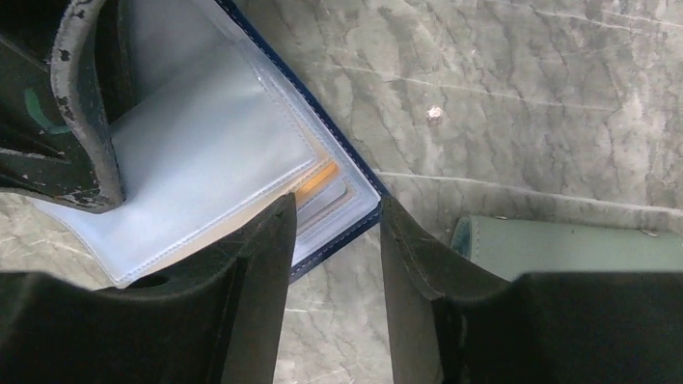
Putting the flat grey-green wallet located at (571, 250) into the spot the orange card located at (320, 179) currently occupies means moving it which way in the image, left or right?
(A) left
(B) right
A
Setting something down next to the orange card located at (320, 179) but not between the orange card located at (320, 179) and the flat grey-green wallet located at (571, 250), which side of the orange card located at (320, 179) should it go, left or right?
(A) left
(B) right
A
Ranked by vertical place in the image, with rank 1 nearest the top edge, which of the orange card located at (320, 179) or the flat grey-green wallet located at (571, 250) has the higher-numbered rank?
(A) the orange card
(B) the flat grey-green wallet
B
